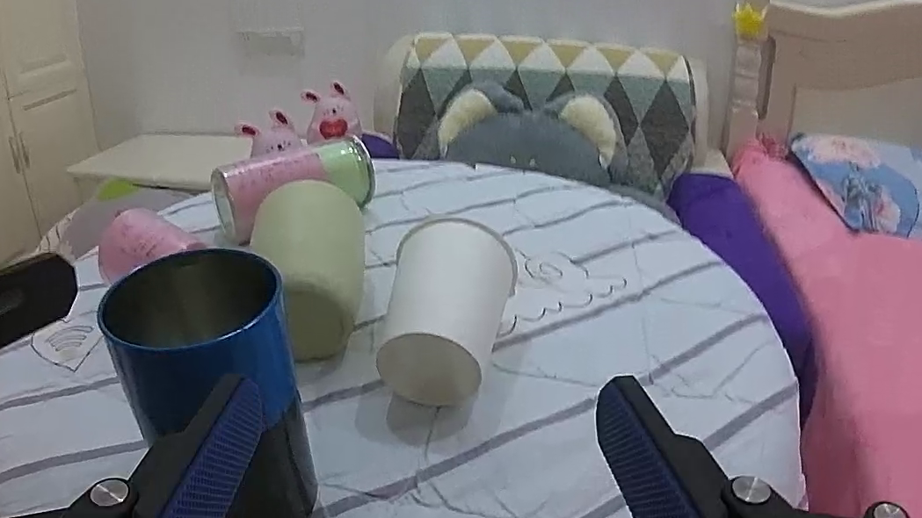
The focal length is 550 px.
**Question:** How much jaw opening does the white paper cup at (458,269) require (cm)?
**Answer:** 5.6

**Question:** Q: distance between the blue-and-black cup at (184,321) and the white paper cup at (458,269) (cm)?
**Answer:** 14.1

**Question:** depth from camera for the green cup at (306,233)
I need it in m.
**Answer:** 0.312

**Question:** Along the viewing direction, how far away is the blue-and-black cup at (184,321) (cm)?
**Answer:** 19.6

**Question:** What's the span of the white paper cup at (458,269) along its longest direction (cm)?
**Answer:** 10.4

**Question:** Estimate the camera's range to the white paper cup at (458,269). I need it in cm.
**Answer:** 28.1

